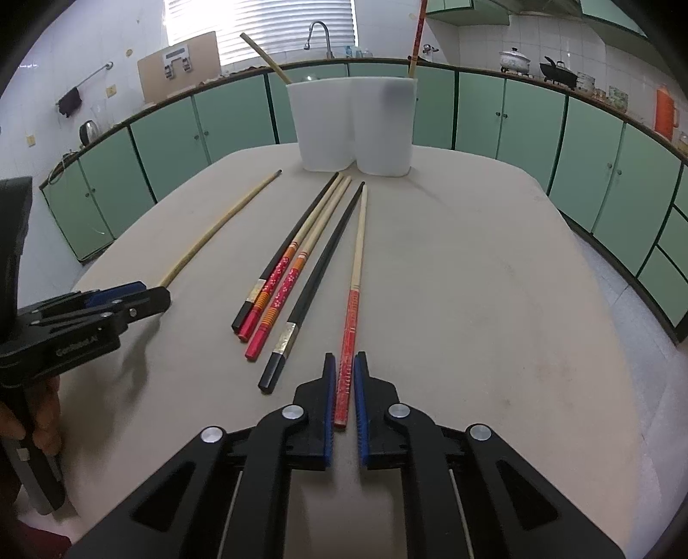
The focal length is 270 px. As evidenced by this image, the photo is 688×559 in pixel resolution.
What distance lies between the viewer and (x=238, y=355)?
0.446ft

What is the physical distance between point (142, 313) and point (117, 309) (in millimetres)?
22

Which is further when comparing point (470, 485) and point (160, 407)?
point (160, 407)

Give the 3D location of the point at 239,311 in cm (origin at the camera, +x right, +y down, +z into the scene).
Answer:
(-6.7, 1.1, 15.9)

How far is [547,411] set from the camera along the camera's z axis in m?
0.09

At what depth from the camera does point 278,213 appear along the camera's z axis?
244mm

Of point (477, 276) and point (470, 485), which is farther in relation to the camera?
point (477, 276)

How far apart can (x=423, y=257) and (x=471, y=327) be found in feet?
0.21

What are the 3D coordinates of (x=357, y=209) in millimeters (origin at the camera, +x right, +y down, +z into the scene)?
(12, -78, 237)

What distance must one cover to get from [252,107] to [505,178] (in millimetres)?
1477

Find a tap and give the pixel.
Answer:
(329, 51)

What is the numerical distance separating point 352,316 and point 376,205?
0.448 ft

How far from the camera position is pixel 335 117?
0.833 ft

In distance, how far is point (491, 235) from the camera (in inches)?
7.66

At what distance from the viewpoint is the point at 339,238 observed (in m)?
0.20

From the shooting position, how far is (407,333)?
13.7cm

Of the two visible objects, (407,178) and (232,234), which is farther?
(407,178)

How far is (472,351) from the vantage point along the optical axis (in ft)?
0.41
